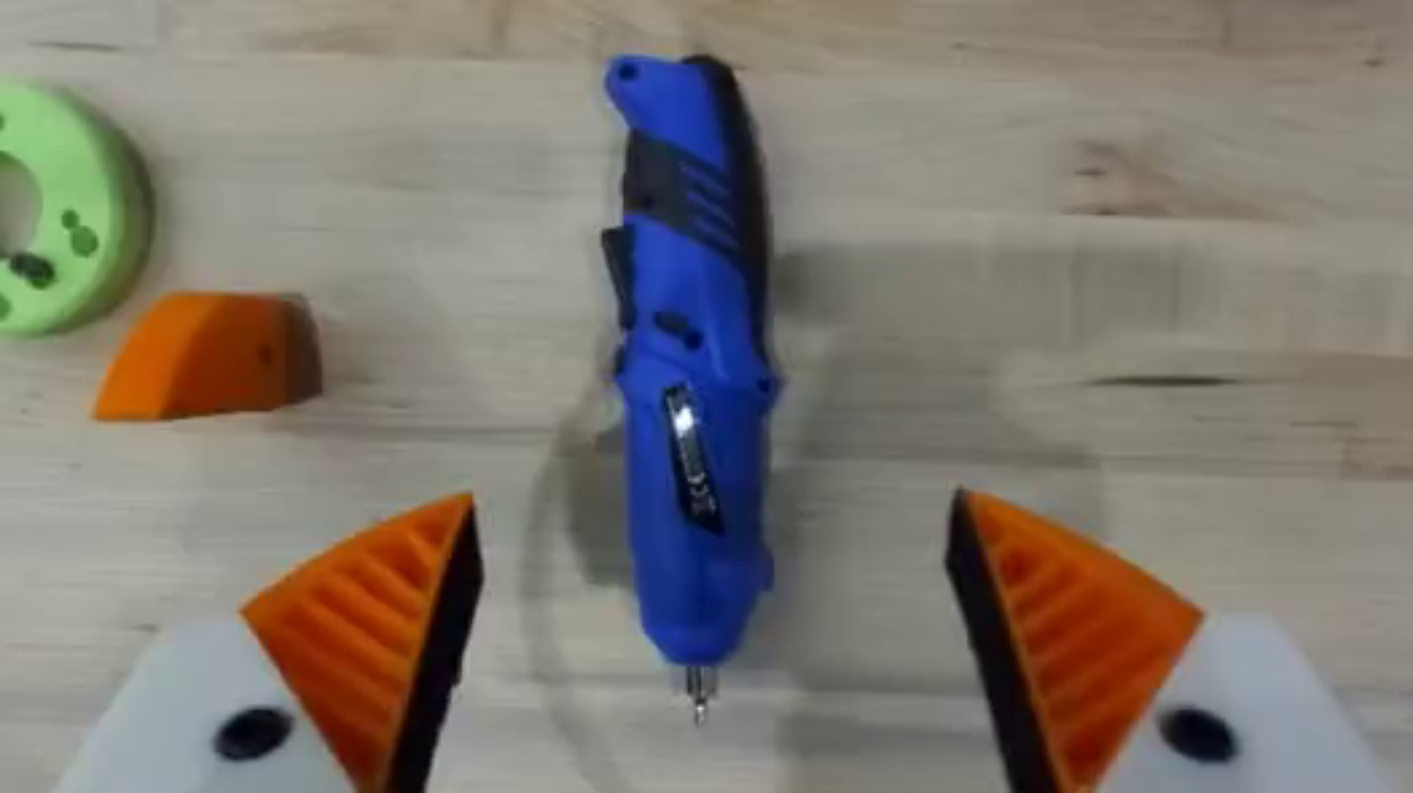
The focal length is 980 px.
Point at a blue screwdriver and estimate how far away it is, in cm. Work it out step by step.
Pixel: (691, 240)
Endpoints: (673, 61), (717, 673)
Size in the image = sqrt((717 - 673)^2 + (673 - 61)^2) = 614 px
Real size ≈ 20.1 cm
Distance = focal length * real size / size in the image = 980 * 20.1 / 614 = 32.1 cm
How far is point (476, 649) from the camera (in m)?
0.37
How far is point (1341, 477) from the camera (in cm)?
35.9
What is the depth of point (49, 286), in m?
0.34
